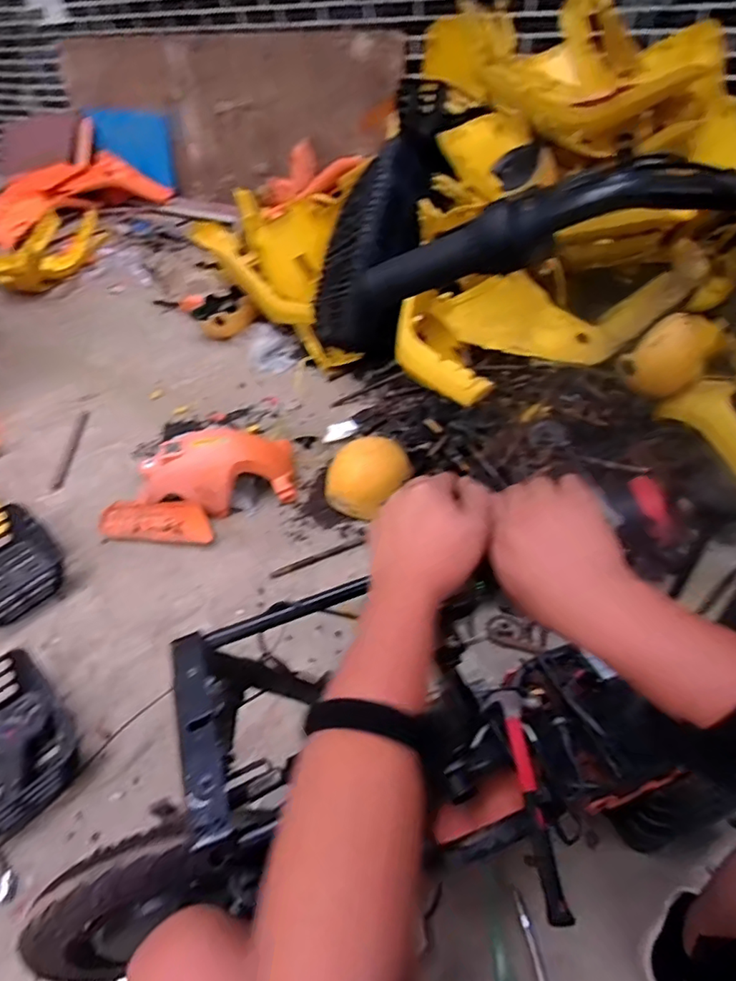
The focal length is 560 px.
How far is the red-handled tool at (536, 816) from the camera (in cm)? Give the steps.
Edges: (504, 686), (563, 927)
True size across the line of sight ≈ 34.1 cm
Apparent size = sqrt((563 - 504)^2 + (927 - 686)^2) = 248 px
Distance from the camera = focal length * true size / apparent size = 560 * 34.1 / 248 = 77.0 cm
